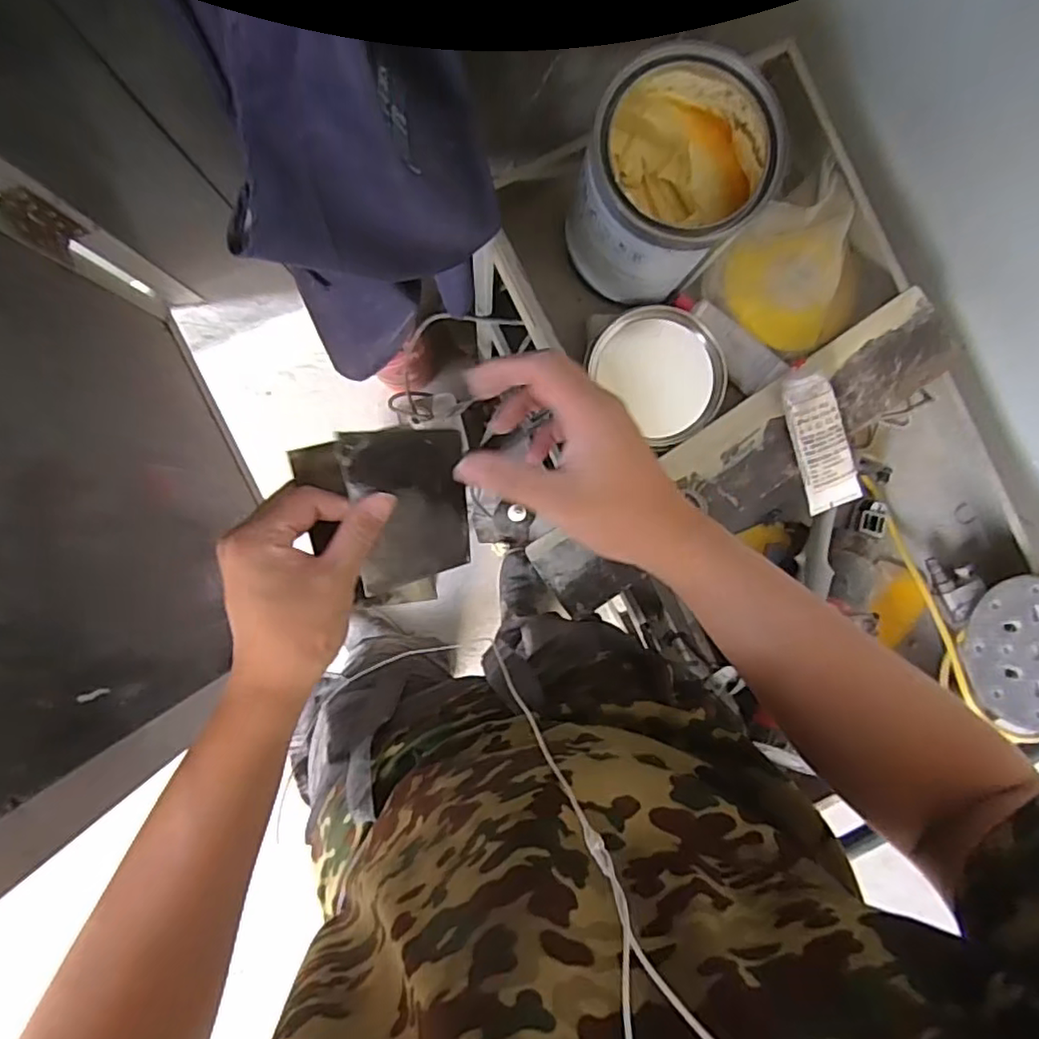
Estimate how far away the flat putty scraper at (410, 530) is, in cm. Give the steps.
Opposite edges: (288, 457), (462, 457)
True size: about 10.8 cm
Size in pixels = 462 - 288 = 174 px
Focal length: about 640 px
Depth = focal length * true size / size in pixels = 640 * 10.8 / 174 = 39.7 cm
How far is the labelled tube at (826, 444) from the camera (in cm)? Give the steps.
Opposite edges: (802, 370), (837, 507)
True size: about 13.7 cm
Size in pixels = sqrt((837 - 802)^2 + (507 - 370)^2) = 141 px
Depth = focal length * true size / size in pixels = 640 * 13.7 / 141 = 62.2 cm
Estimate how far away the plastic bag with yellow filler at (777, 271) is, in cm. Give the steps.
Opposite edges: (703, 296), (842, 176)
True size: about 19.3 cm
Size in pixels = sqrt((842 - 703)^2 + (296 - 176)^2) = 184 px
Depth = focal length * true size / size in pixels = 640 * 19.3 / 184 = 67.1 cm
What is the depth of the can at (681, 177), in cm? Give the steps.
Opposite edges: (573, 264), (765, 77)
True size: about 24.1 cm
Size in pixels = sqrt((765 - 573)^2 + (264 - 77)^2) = 268 px
Depth = focal length * true size / size in pixels = 640 * 24.1 / 268 = 57.6 cm
